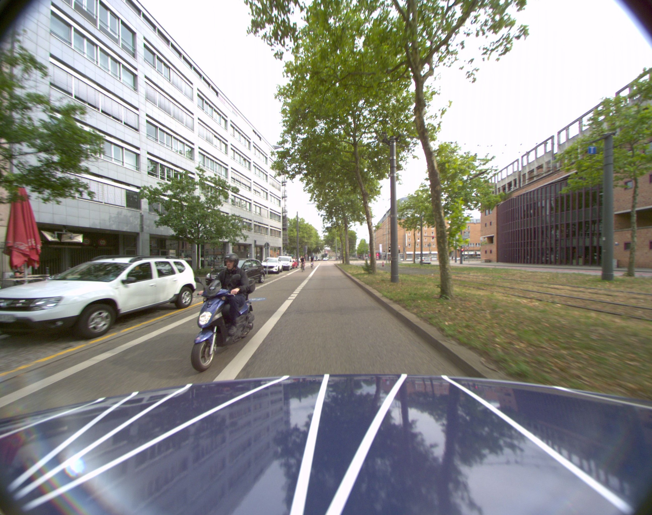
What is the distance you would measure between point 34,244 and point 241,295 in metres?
12.8

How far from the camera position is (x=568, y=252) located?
34.5 meters

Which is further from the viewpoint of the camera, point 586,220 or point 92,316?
point 586,220

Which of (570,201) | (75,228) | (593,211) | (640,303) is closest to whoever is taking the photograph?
(640,303)

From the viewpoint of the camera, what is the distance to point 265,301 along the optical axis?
359 inches

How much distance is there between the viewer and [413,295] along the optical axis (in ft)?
26.2

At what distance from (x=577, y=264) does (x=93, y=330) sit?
45.4 meters

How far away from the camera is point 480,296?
8433 mm

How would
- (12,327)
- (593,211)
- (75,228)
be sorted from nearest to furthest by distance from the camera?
(12,327)
(75,228)
(593,211)

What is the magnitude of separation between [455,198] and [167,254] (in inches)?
1391

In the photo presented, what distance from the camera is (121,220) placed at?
1768 centimetres

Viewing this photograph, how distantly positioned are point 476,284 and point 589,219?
30571 mm

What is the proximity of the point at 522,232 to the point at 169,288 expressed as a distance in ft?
159

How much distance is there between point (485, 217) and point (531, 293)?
56.9 m

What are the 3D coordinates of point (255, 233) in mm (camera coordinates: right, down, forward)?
(-11742, -4366, 37567)

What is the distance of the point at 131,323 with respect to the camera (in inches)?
243

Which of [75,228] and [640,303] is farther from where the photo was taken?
[75,228]

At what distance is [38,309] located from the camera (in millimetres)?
4023

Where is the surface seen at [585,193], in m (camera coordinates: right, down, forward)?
(34.40, -8.79, 30.44)

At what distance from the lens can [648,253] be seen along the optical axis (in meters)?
22.9

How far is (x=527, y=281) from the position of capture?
13.3 m

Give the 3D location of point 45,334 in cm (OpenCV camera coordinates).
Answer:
(-493, 131, 401)

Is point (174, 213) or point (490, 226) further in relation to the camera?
point (490, 226)
